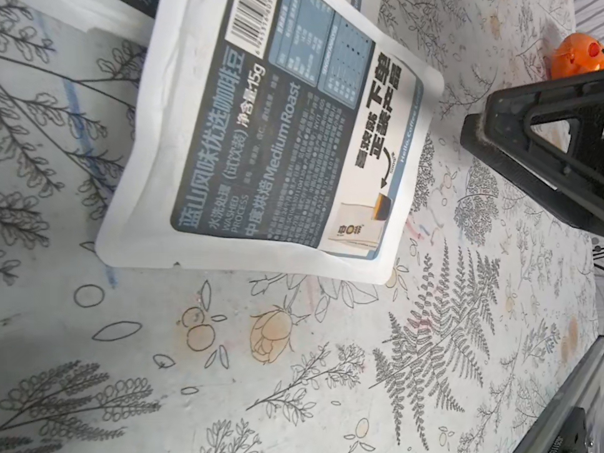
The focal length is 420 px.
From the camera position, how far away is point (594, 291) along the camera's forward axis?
20.50 inches

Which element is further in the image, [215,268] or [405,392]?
[405,392]

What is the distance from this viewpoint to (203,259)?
0.472 ft

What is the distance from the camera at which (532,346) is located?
0.34 meters

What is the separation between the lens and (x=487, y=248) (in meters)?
0.29

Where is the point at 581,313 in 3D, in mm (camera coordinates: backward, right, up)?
(-461, 349, -103)

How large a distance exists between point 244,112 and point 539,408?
365 mm

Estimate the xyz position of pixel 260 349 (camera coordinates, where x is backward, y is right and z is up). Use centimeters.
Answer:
(-15.8, -1.3, -4.1)

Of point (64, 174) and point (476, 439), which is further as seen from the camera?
point (476, 439)

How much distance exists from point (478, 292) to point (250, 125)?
0.684 feet

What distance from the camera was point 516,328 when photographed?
12.51 inches

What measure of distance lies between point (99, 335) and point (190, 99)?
6.3 cm

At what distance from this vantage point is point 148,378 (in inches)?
5.28

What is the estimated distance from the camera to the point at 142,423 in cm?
13.2

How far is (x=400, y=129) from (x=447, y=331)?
12.6 centimetres

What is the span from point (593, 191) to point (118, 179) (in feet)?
0.49

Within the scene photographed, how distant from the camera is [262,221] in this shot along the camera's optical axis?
151 millimetres

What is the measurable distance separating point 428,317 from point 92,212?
17.0 centimetres

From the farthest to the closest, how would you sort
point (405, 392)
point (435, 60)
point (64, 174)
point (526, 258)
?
1. point (526, 258)
2. point (435, 60)
3. point (405, 392)
4. point (64, 174)

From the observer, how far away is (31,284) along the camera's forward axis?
0.392 ft

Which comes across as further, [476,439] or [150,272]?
[476,439]

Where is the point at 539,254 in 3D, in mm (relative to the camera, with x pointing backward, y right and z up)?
(-368, 230, -26)

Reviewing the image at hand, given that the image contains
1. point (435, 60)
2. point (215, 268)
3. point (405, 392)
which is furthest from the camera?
point (435, 60)
